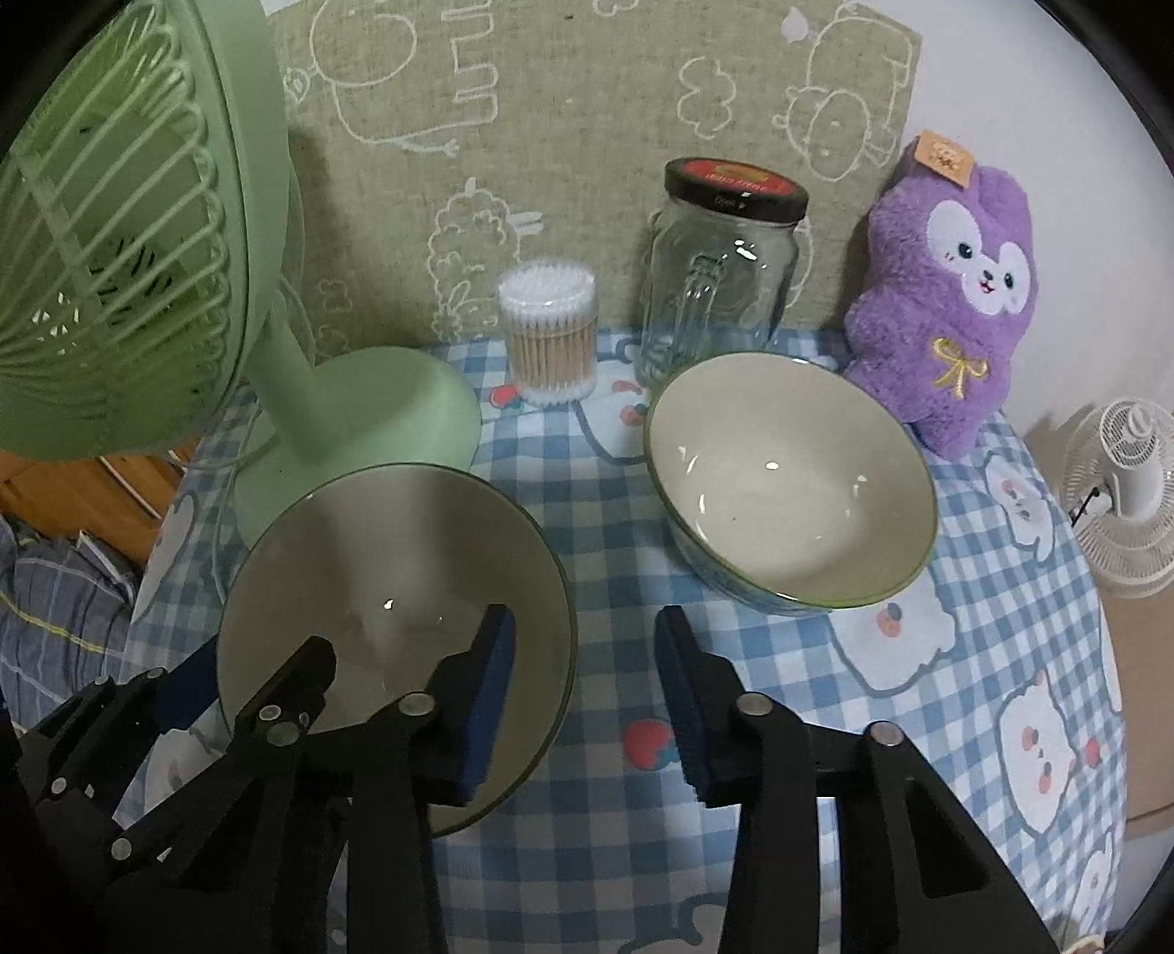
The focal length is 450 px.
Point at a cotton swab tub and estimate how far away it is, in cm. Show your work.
Position in the image: (549, 338)
Opposite edges: (504, 335), (597, 328)
Size in pixels = sqrt((597 - 504)^2 + (335 - 328)^2) = 93 px
Actual size ≈ 5.2 cm
Distance from the camera = focal length * actual size / size in pixels = 450 * 5.2 / 93 = 25.2 cm
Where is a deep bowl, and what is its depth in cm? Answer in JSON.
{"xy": [793, 483], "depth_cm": 20.1}
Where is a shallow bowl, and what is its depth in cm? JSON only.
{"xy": [396, 587], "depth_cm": 16.9}
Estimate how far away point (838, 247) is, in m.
0.252
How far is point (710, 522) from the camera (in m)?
0.202
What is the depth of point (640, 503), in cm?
22.8
